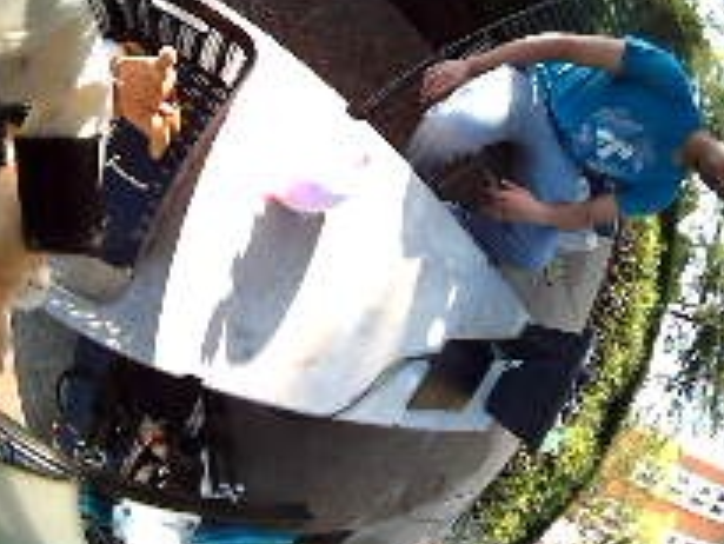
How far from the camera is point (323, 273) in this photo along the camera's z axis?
0.50m

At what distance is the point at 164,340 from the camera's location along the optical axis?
15.09 inches

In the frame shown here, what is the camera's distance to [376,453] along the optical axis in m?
1.54

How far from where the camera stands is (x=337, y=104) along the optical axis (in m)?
0.44

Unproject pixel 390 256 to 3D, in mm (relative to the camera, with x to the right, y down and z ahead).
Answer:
(61, -33, 574)

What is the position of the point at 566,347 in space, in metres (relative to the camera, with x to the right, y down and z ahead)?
(0.780, 0.299, 0.844)

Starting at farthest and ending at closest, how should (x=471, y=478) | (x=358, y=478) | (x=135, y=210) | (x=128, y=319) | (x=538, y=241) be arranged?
(x=471, y=478) > (x=358, y=478) > (x=538, y=241) > (x=128, y=319) > (x=135, y=210)

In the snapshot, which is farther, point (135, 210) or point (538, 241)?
point (538, 241)

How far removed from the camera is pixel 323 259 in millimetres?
495

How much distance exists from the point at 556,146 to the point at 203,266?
87.5 cm

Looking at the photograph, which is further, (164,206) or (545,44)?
(545,44)

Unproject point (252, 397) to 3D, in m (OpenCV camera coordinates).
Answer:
(-0.223, 0.260, 0.498)

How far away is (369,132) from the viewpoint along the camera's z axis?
19.07 inches

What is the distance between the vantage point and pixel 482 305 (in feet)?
2.66

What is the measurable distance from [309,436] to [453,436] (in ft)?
4.58

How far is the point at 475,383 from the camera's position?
2.927 feet

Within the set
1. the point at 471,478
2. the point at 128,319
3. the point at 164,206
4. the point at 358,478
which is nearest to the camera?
the point at 164,206

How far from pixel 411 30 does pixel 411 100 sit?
387 millimetres

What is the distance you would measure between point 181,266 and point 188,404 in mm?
460

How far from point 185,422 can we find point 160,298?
462 millimetres

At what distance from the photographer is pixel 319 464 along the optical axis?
52.15 inches

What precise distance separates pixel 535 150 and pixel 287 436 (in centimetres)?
152.2

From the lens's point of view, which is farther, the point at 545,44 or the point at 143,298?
the point at 545,44
